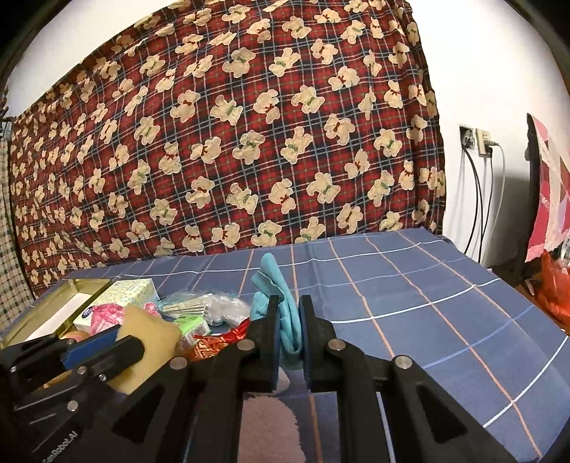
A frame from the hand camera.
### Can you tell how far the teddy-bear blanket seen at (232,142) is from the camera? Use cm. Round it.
The teddy-bear blanket seen at (232,142) sits about 43 cm away.

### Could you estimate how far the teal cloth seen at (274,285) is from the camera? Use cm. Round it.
Maybe 12 cm.

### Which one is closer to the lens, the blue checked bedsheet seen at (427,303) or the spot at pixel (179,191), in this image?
The blue checked bedsheet seen at (427,303) is in front.

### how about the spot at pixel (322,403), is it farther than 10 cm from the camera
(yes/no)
yes

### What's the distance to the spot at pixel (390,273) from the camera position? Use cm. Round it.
I'd say 33 cm.

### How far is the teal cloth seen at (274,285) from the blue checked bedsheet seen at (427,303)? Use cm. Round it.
I'd say 24 cm.

